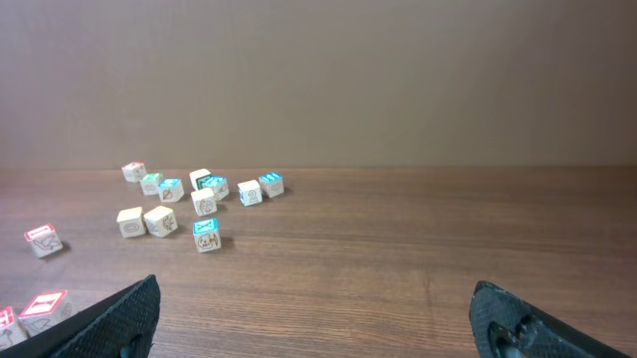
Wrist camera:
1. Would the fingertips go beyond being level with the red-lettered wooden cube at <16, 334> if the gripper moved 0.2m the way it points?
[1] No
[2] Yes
2
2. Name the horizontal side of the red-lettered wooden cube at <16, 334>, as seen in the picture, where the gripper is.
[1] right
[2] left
1
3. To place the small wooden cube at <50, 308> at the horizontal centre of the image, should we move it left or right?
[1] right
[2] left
1
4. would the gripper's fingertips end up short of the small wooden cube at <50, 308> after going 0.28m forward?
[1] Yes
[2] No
2
